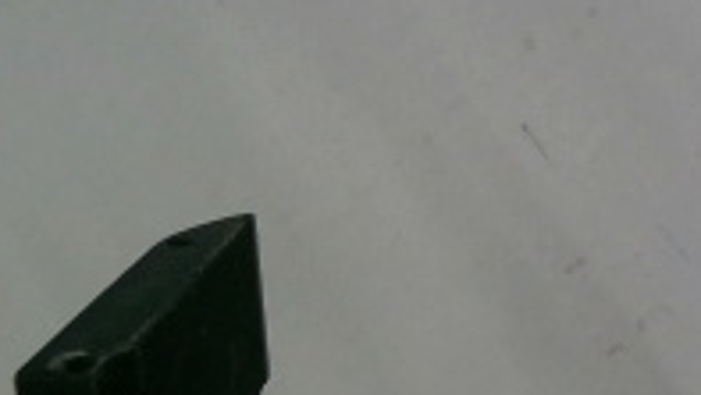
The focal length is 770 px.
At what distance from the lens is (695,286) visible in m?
0.21

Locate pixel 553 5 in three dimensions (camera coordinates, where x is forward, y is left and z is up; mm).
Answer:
(234, -63, 60)

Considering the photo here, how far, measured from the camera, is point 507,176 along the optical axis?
0.23 m

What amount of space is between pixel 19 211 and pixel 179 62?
6.9 centimetres

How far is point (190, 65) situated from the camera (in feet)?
0.85

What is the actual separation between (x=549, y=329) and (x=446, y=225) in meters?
0.04

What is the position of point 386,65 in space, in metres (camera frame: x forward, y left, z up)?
(0.243, -0.012, 0.041)

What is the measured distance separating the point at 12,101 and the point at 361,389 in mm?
148

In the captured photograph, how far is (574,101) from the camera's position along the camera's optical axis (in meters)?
0.23

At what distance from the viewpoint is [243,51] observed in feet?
0.84

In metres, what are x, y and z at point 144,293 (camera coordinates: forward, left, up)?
(0.083, 0.021, -0.010)

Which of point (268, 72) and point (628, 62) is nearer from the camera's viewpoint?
point (628, 62)

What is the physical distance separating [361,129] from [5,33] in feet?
0.41

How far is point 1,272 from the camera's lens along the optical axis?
0.860 feet

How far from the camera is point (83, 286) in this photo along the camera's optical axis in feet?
0.84

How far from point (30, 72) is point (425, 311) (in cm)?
15.2

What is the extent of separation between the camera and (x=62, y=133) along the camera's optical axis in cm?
26.5

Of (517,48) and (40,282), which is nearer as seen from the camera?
(517,48)

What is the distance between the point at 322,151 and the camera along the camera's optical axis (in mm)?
244

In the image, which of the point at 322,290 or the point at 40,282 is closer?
the point at 322,290
